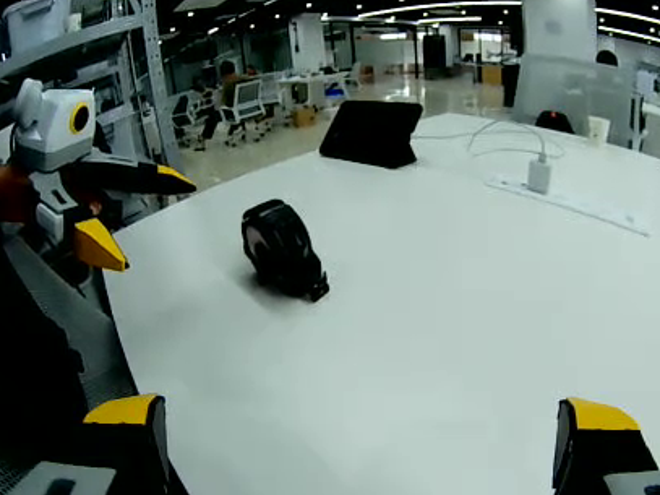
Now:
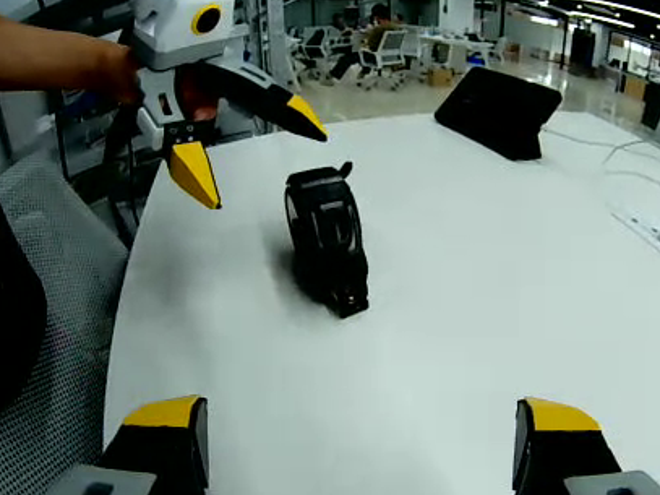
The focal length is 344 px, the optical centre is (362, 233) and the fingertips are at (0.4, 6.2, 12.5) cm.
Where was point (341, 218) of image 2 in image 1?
[297, 229]
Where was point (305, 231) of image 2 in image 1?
[272, 244]
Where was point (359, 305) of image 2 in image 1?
[322, 290]
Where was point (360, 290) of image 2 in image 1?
[320, 278]
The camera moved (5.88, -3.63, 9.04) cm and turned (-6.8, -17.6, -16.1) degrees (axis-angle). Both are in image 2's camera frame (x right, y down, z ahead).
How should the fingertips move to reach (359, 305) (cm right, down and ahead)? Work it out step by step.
In image 1: (322, 290)
Lens distortion: small
Without the rotation = (322, 290) rotated by (6.8, 17.6, 16.1) degrees = (419, 251)
Parallax in x = 419 - 359 = 60 px
Pixels from centre = 419 - 362 = 57 px
Depth = (focal length * move right - pixels from centre * move ahead) / parallax = (344 * 5.88 - 57 * 9.04) / 60 = (2022.72 - 515.28) / 60 = 1507.44 / 60 = 25.1 cm
Right of the camera ~ -0.3 cm
Down from the camera ~ 5.4 cm
From the fingertips = (right, down, depth) - fingertips = (-0.3, 5.4, 25.1) - (0.4, 6.2, 12.5) = (-0.7, -0.8, 12.6) cm
Between the fingers? no
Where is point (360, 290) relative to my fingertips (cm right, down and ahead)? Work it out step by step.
In image 1: (320, 278)
Lens distortion: small
Without the rotation = (320, 278) rotated by (6.8, 17.6, 16.1) degrees = (420, 239)
Parallax in x = 420 - 360 = 60 px
Pixels from centre = 420 - 362 = 58 px
Depth = (focal length * move right - pixels from centre * move ahead) / parallax = (344 * 5.88 - 58 * 9.04) / 60 = (2022.72 - 524.32) / 60 = 1498.4 / 60 = 25.0 cm
Right of the camera = (x - centre x) * depth / focal length = (360 - 362) * 25.0 / 344 = -0.1 cm
Down from the camera = (y - centre y) * depth / focal length = (290 - 233) * 25.0 / 344 = 4.1 cm
From the fingertips = (right, down, depth) - fingertips = (-0.1, 4.1, 25.0) - (0.4, 6.2, 12.5) = (-0.5, -2.1, 12.5) cm
Between the fingers? no
